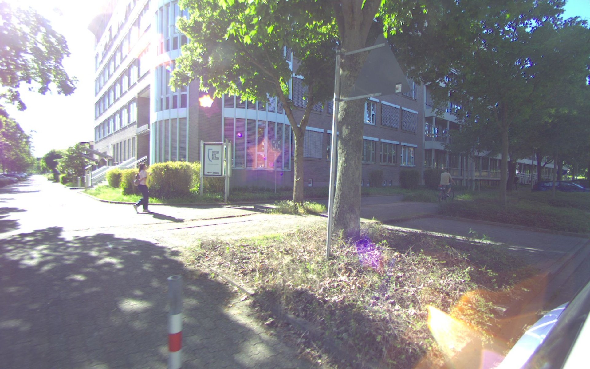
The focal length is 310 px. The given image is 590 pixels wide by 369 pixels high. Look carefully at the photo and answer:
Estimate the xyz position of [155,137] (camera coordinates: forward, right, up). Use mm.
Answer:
(20571, -9113, 2796)

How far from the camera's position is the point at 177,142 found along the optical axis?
19.0 meters

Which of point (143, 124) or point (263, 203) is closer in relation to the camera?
point (263, 203)

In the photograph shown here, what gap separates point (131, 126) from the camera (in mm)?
29475

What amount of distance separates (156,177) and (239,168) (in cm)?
639

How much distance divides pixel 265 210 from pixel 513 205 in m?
8.40

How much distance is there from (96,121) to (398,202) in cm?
4761

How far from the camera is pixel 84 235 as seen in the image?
20.7ft

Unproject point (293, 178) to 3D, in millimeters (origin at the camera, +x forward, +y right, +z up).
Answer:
(22330, 220, 167)

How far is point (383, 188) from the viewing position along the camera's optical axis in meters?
22.4

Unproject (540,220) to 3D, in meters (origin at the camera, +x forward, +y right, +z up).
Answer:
(9.23, 7.54, -1.15)

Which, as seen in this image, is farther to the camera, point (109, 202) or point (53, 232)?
point (109, 202)

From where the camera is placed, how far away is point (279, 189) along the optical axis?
17.0 metres

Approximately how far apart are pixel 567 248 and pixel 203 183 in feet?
40.8

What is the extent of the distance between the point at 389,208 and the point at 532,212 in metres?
4.48

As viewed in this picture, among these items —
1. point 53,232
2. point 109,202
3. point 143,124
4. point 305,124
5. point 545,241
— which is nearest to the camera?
point 53,232

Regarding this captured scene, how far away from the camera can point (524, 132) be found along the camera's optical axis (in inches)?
739

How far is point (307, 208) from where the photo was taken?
10.4 metres

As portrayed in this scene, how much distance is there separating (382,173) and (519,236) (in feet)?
59.2

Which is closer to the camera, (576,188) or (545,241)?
(545,241)

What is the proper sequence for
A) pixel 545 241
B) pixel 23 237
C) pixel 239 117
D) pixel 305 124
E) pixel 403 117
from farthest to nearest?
pixel 403 117 > pixel 239 117 > pixel 305 124 > pixel 545 241 > pixel 23 237

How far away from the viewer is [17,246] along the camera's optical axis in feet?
17.5

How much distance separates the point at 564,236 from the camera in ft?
26.3
